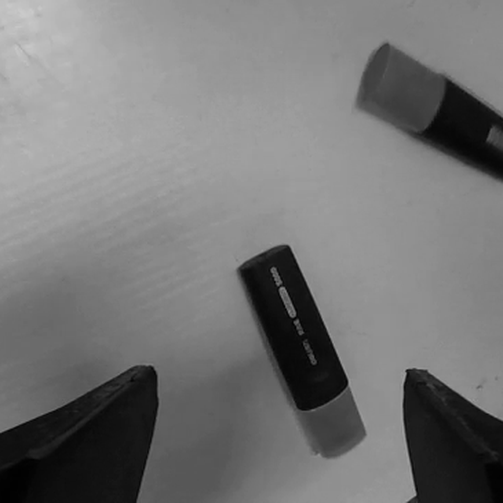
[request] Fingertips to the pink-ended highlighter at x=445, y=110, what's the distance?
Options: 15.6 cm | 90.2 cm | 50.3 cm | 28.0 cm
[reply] 15.6 cm
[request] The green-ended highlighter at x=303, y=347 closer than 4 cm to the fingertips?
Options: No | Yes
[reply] No
